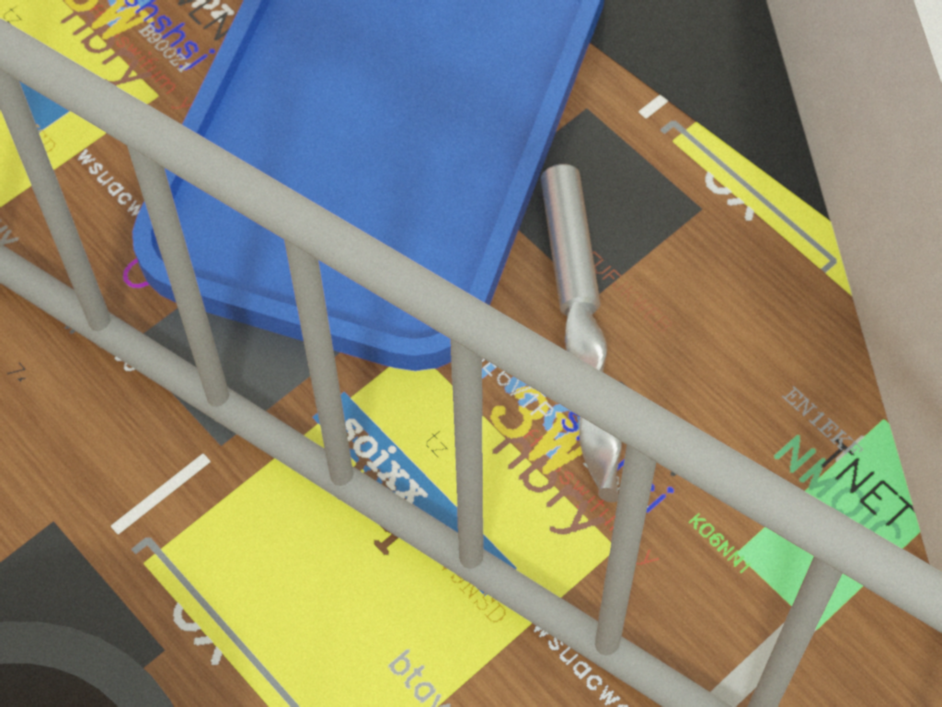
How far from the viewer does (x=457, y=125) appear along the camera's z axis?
0.596 metres

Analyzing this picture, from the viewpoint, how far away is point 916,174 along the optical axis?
0.489 m

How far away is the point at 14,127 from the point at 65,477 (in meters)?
0.128

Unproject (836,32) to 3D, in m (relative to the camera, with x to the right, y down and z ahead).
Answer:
(0.110, -0.097, 0.545)

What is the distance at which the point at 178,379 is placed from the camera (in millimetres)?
544

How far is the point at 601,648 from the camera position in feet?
1.640

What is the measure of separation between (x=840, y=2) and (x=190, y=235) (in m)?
0.214

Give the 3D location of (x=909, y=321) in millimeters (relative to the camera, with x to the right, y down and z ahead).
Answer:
(125, -9, 514)

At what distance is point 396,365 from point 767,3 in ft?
0.616

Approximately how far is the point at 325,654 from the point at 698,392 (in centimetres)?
13.9

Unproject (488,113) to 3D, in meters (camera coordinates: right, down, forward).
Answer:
(0.006, -0.079, 0.598)

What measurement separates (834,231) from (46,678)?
279mm

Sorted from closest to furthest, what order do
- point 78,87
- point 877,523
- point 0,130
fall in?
point 78,87
point 877,523
point 0,130

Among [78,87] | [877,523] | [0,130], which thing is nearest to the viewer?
[78,87]

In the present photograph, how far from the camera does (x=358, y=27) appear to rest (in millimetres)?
615

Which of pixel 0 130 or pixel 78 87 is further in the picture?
pixel 0 130

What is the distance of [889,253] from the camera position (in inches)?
20.61

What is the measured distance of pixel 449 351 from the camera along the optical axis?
552mm

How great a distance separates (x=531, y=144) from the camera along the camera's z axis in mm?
583

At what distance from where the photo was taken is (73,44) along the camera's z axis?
2.023 ft

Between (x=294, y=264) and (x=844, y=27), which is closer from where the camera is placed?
(x=294, y=264)

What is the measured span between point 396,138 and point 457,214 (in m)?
0.036
